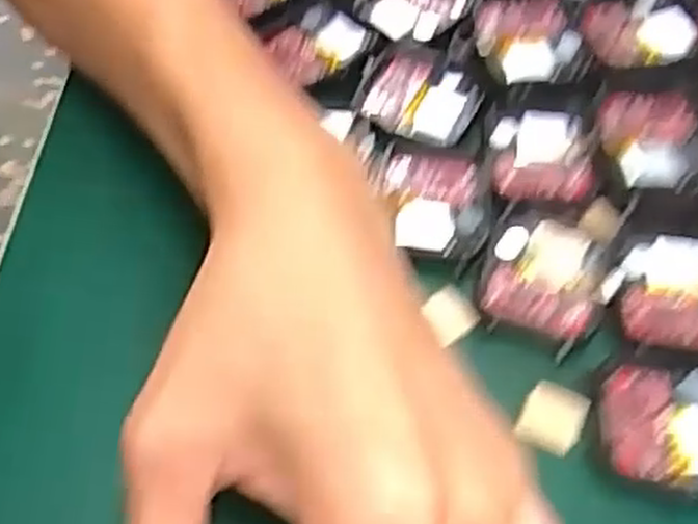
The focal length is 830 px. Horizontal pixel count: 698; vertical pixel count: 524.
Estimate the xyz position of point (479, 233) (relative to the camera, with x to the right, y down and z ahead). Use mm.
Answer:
(41, -10, 283)

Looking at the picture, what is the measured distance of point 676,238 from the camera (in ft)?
0.941

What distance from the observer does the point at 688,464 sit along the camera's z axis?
9.91 inches

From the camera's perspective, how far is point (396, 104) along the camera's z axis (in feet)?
1.019

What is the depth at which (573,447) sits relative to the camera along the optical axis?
0.260m

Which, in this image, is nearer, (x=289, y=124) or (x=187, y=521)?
(x=187, y=521)

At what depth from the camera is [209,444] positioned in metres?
0.199

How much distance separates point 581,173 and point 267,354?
15.1cm

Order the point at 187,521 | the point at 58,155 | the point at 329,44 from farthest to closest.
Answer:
1. the point at 329,44
2. the point at 58,155
3. the point at 187,521

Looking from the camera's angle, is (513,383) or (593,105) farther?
(593,105)

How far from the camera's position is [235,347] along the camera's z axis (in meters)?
0.202

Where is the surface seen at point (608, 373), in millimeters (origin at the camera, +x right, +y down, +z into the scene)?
(75, 32, 267)

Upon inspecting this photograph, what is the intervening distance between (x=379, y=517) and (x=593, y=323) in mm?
124

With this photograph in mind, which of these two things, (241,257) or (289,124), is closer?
(241,257)

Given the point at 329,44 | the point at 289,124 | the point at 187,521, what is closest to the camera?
the point at 187,521

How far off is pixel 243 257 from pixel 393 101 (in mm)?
120

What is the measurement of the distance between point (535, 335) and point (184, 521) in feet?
0.416

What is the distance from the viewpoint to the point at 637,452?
0.254 m

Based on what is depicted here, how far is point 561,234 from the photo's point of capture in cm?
28.5

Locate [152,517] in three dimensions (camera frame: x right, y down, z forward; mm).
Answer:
(-48, 60, 199)

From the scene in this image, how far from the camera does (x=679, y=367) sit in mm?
264

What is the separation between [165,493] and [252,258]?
0.061m

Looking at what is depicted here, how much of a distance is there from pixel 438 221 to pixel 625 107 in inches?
3.14
